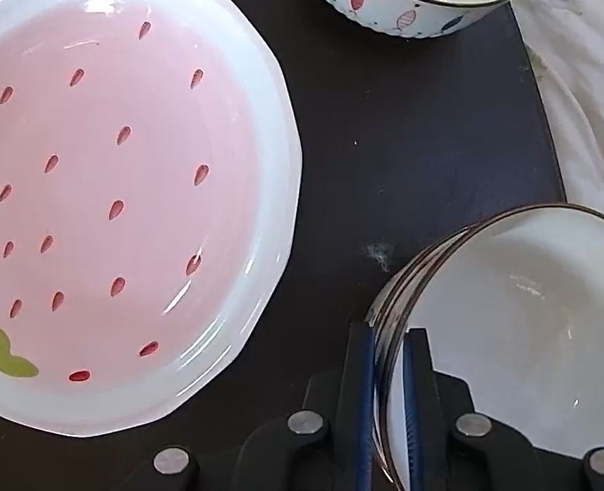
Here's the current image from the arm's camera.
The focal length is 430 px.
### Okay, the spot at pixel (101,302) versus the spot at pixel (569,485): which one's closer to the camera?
the spot at pixel (569,485)

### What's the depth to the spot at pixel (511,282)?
140 mm

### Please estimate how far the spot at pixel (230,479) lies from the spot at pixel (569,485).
62 mm

